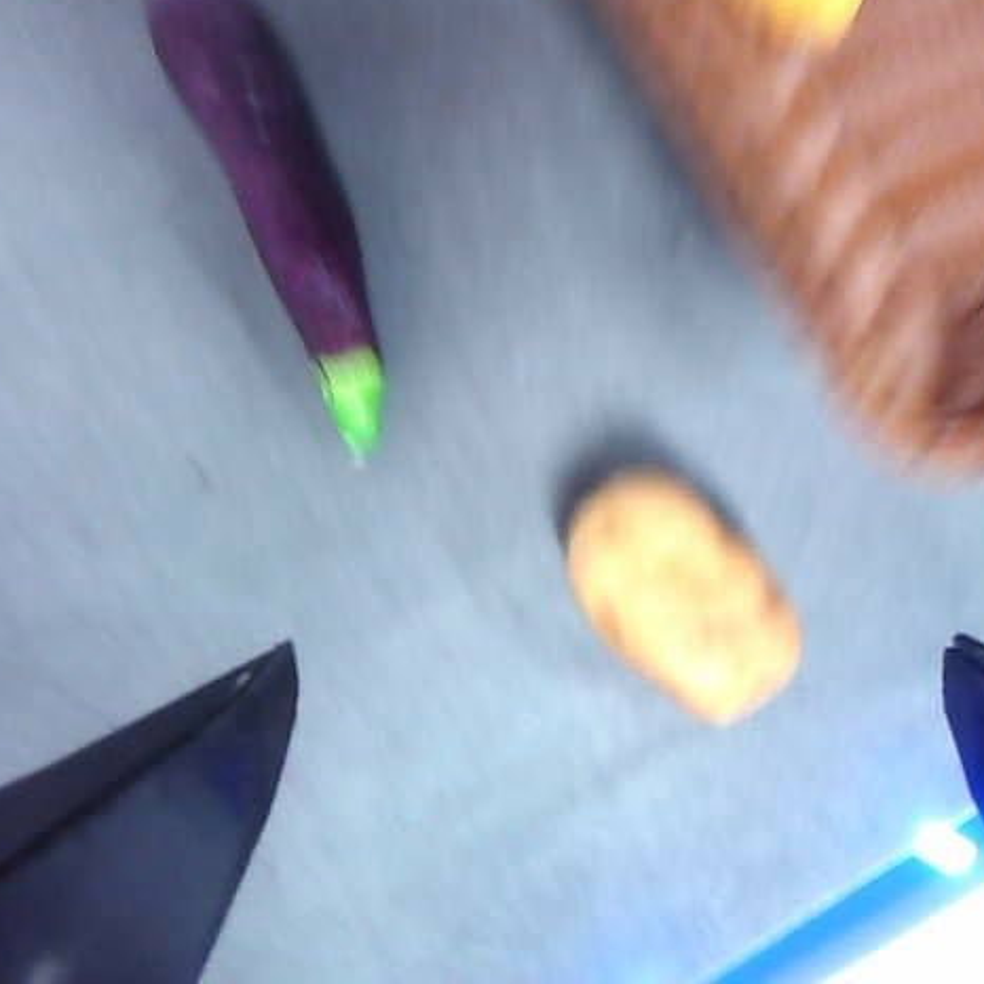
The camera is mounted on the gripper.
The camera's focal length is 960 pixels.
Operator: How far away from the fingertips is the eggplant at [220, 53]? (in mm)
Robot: around 272 mm
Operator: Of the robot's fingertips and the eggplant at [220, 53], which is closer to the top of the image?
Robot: the eggplant at [220, 53]
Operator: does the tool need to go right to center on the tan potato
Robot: yes
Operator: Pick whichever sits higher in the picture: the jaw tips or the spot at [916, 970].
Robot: the jaw tips
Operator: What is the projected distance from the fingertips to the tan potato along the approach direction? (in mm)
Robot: around 159 mm
